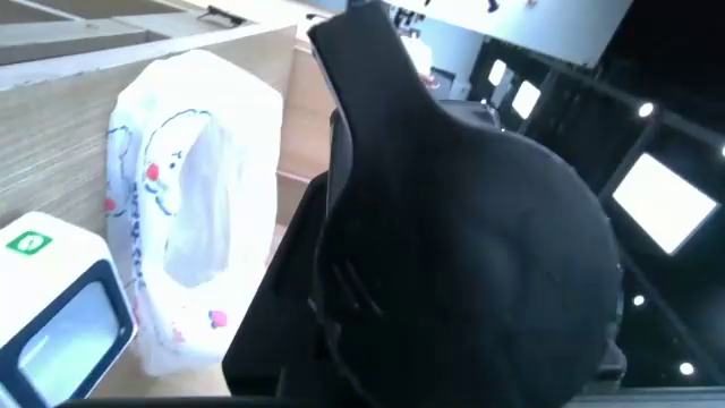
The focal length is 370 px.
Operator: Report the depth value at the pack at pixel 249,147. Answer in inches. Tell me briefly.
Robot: Maybe 17.2 inches.
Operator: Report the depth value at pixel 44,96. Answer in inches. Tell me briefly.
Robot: Maybe 9.3 inches.
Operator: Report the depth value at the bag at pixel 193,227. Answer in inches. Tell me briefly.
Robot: Maybe 19.4 inches.
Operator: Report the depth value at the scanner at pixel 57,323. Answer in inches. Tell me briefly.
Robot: Maybe 8.9 inches.
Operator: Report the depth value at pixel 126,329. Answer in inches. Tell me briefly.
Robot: Maybe 11.6 inches.
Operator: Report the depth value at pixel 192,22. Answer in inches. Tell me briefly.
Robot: Maybe 20.4 inches.
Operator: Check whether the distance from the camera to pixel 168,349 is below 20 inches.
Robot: Yes
